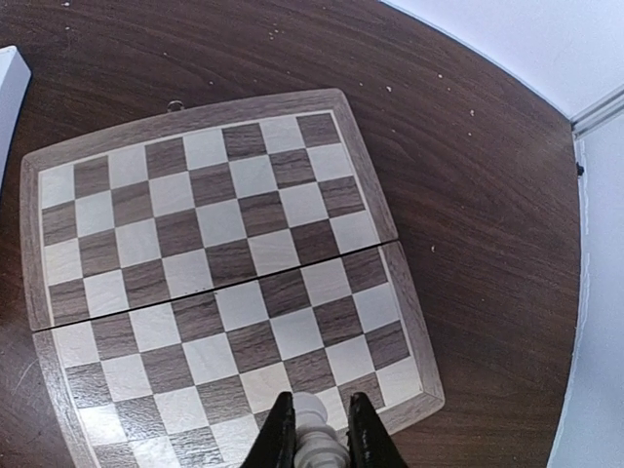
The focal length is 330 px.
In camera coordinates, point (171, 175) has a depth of 9 in.
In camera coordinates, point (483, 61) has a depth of 15 in.
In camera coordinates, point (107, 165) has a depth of 8 in.
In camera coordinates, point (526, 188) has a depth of 14 in.
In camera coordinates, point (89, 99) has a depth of 10 in.
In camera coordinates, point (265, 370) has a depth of 8 in.
